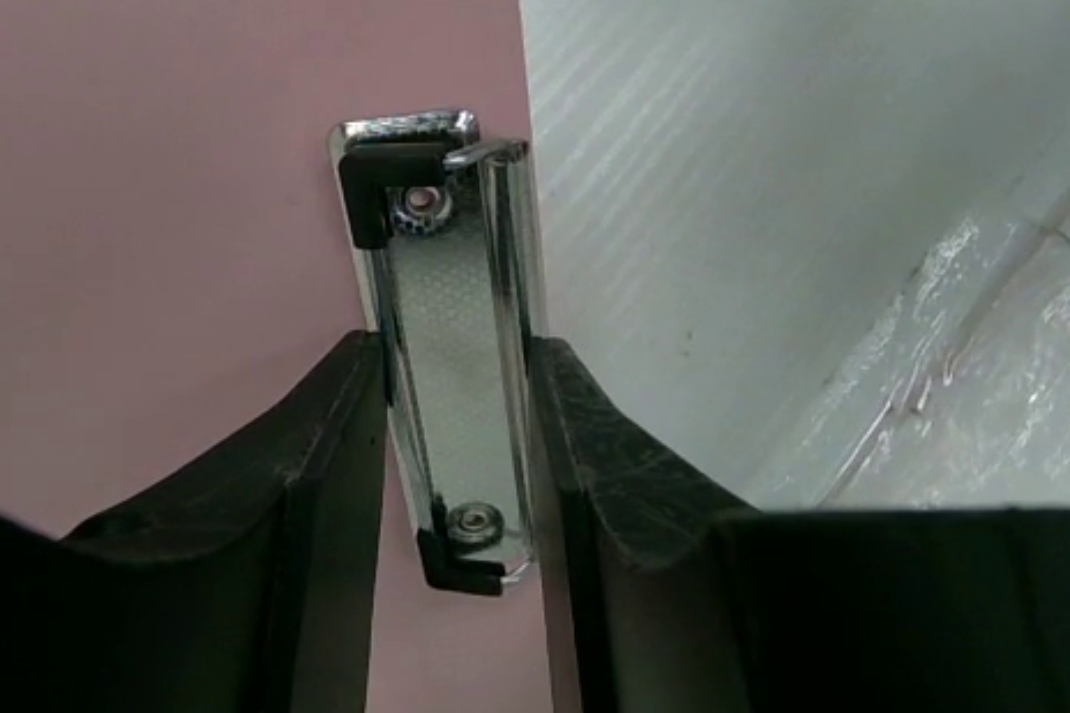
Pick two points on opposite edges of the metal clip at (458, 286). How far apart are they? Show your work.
Real size ≈ 8.4 cm
Edges: (422, 113), (520, 576)
Apparent size = sqrt((520 - 422)^2 + (576 - 113)^2) = 473 px
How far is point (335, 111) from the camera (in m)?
0.152
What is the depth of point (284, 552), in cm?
7.2
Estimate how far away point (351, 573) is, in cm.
10.2
